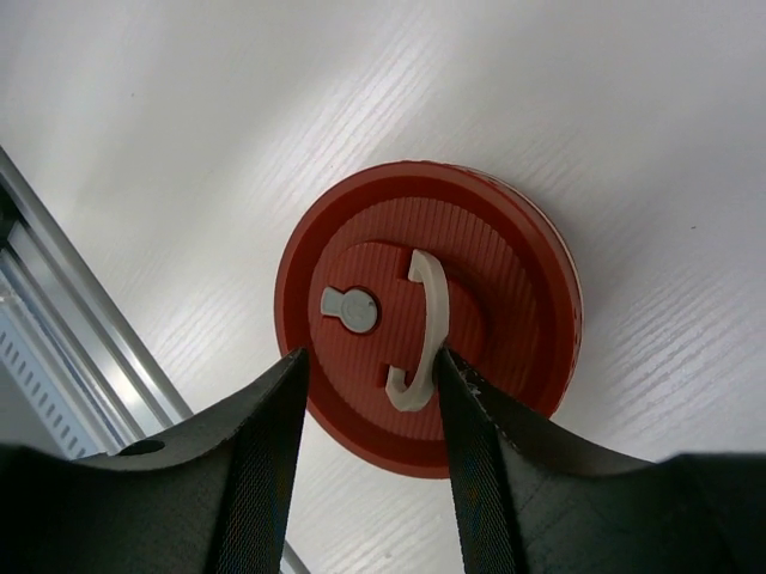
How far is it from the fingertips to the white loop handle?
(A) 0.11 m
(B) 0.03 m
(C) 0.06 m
B
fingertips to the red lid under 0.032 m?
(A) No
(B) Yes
A
